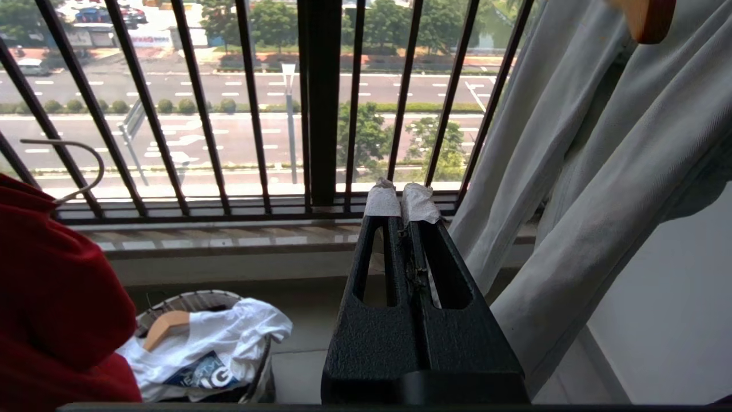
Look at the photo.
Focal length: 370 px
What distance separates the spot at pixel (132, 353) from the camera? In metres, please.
about 0.756 m
